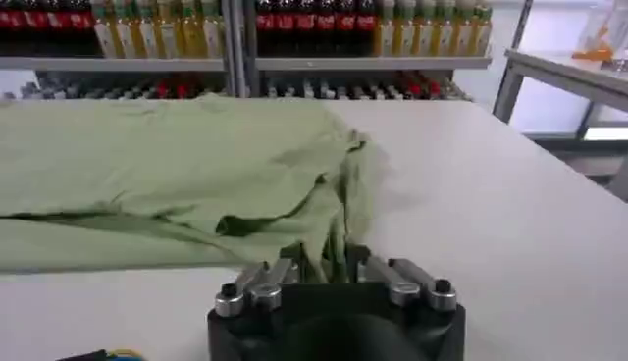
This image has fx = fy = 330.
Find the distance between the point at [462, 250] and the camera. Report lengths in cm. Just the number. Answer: 24.2
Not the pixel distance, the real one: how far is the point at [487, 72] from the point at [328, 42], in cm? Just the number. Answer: 104.1
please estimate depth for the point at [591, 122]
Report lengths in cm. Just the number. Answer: 202.0
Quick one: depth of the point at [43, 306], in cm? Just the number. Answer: 19.1
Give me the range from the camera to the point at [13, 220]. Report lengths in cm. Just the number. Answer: 25.8
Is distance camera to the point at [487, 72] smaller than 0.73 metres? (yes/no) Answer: No.
